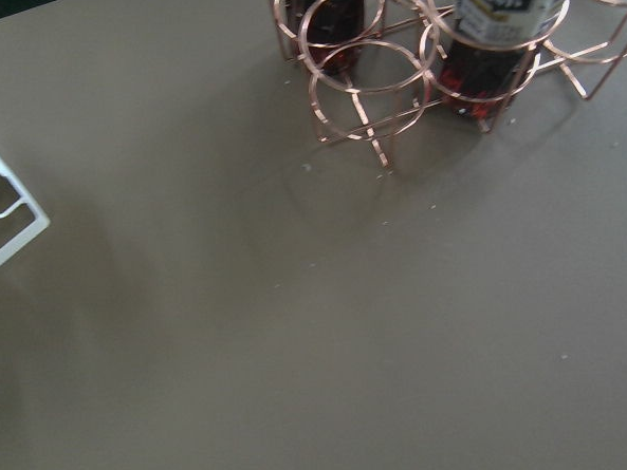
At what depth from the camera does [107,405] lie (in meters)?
0.36

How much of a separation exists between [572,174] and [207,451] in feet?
1.14

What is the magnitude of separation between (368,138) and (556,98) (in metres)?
0.16

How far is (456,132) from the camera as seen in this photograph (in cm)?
41.0

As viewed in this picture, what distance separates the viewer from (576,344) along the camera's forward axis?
34.8 cm

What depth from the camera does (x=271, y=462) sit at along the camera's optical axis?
342mm

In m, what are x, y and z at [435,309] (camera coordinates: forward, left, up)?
(0.365, -0.091, -0.056)

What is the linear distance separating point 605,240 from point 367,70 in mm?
238

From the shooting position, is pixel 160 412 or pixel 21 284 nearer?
pixel 160 412

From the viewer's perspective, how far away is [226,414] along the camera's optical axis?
1.164ft

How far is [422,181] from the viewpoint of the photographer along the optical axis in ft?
1.31

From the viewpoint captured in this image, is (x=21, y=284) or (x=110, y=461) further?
(x=21, y=284)

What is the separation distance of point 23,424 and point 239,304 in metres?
0.18

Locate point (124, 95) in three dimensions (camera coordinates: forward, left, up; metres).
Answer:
(0.448, 0.171, 0.126)

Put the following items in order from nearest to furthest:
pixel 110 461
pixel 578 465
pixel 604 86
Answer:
pixel 578 465 < pixel 110 461 < pixel 604 86

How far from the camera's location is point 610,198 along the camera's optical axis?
381 millimetres

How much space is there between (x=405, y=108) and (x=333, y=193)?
9.9 cm

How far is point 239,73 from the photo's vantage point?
0.45 m

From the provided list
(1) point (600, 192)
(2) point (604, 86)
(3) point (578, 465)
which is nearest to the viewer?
(3) point (578, 465)

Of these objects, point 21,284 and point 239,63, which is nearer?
point 21,284

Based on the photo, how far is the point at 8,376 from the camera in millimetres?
376

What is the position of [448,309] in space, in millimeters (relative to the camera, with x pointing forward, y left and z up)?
(364, -101, -56)

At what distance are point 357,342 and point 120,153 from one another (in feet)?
0.85
